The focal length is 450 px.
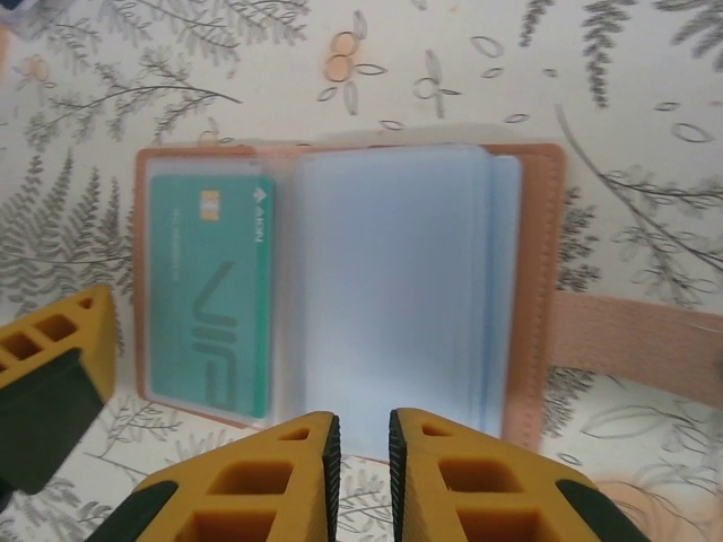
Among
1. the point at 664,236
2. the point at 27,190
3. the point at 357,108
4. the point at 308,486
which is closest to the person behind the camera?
the point at 308,486

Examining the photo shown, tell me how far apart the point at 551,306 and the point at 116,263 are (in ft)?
0.57

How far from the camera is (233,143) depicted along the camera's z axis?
0.17 metres

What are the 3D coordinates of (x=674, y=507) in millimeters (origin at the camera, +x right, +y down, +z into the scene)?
(86, 65, 121)

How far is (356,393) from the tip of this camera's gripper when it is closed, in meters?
0.05

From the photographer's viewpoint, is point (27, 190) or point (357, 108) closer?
point (357, 108)

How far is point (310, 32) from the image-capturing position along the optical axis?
0.15 meters

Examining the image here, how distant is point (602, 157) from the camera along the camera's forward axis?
122 mm

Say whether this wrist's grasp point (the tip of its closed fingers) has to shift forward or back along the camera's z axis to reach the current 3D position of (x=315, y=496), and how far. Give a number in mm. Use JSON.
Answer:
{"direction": "back", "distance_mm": 33}

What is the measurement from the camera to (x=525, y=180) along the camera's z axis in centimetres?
12.5

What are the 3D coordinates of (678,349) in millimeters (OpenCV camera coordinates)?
(82, 21, 114)

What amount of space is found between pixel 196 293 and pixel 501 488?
13.1 cm

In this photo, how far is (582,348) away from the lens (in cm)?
12.5

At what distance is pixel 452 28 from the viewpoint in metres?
0.13

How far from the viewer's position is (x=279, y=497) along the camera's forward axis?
0.06m

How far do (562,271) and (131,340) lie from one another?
17.4 centimetres

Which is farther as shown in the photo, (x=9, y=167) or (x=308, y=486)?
(x=9, y=167)

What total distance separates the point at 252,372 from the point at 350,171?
0.259ft

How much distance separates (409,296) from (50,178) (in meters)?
0.18

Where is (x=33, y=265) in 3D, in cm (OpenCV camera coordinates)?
(-16.0, -0.2, 21.4)

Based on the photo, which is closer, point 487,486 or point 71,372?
point 487,486

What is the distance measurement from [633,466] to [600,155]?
3.46 inches

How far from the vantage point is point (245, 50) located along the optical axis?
0.531ft

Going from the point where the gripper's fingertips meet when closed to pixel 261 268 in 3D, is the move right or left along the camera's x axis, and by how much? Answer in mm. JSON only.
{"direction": "left", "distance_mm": 36}

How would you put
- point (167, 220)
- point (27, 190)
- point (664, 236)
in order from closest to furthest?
point (664, 236)
point (167, 220)
point (27, 190)

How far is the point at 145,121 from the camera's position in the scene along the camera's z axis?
18.2 centimetres

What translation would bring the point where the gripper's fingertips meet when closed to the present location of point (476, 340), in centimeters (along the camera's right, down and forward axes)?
(3.2, -1.4, 3.6)
